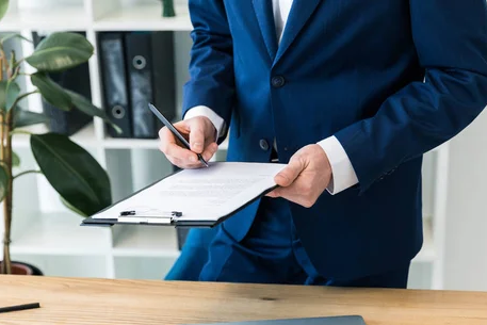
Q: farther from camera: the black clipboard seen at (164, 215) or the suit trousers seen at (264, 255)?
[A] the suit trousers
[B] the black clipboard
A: A
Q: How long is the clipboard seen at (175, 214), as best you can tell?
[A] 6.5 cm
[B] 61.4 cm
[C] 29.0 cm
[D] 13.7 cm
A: C
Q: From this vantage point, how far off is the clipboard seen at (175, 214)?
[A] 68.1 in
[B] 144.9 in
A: A
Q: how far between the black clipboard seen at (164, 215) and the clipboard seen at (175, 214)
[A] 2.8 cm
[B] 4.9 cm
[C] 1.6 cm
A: C
